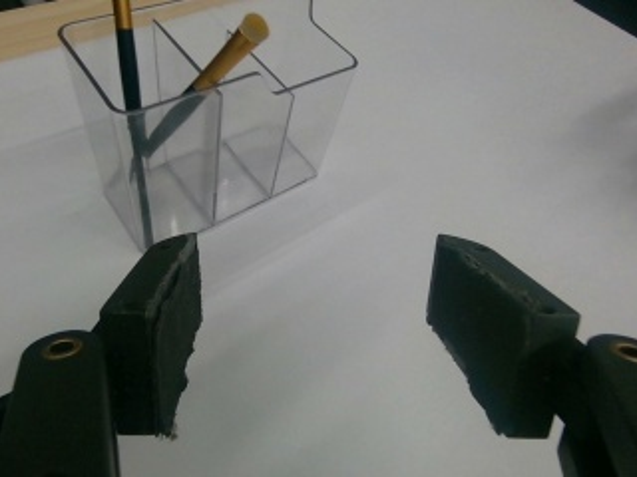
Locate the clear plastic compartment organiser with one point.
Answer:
[255, 150]

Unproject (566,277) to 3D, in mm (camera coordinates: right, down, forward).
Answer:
(159, 25, 294)

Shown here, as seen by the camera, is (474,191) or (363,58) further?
(363,58)

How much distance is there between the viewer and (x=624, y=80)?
44.8 cm

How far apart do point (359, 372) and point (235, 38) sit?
0.166 meters

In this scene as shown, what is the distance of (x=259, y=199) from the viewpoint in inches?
10.40

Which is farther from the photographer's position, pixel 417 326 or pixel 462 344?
pixel 417 326

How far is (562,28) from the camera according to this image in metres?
0.484

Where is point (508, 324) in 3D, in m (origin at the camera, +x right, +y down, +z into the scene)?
(0.032, 0.015, 0.077)

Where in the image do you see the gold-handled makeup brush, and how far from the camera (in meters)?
(225, 62), 0.158 meters

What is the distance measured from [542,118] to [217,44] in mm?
292

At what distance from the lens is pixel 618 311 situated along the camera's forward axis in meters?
0.288

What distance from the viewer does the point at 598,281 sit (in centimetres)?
29.8

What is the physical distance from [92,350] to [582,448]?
0.074m

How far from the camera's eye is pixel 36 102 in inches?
10.73

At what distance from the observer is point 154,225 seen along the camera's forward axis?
0.708 ft

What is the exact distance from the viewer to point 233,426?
0.643 ft

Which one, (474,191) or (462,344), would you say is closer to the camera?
(462,344)

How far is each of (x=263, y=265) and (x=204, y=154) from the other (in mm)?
77
